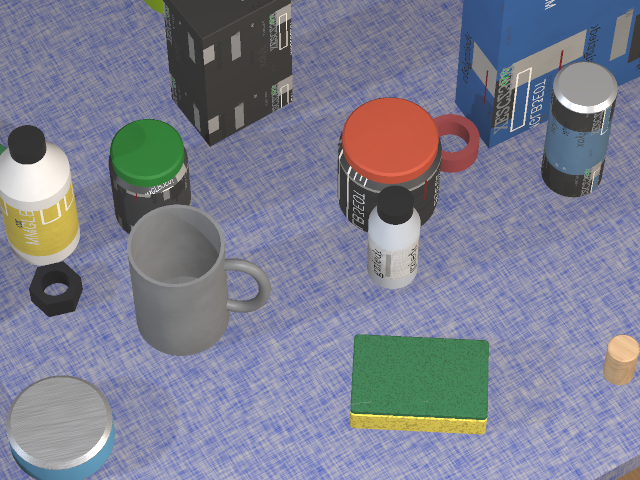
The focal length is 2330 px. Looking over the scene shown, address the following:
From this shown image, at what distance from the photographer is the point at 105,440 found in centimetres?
185.4

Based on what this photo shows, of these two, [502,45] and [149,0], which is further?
[149,0]

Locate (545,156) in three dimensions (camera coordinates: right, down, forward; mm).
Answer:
(193, -71, 1993)

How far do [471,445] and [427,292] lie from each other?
14.8cm

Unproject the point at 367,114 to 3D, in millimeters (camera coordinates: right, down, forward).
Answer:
(40, -105, 1947)

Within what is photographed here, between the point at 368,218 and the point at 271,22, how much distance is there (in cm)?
18.4

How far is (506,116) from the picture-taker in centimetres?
201.4

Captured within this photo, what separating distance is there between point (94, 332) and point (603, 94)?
1.527 ft

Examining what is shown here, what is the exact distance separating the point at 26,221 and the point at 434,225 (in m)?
0.35

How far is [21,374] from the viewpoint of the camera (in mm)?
1922

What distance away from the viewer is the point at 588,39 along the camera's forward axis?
6.510 feet

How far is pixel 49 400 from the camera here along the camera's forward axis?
1870 mm

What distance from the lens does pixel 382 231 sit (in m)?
1.90

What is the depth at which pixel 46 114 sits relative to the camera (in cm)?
206.3

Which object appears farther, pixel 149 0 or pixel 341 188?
pixel 149 0

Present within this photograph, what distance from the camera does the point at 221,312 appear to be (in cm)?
191.1

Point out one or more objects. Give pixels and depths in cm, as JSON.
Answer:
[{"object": "can", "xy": [578, 128], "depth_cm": 192.3}]

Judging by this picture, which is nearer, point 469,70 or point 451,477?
point 451,477
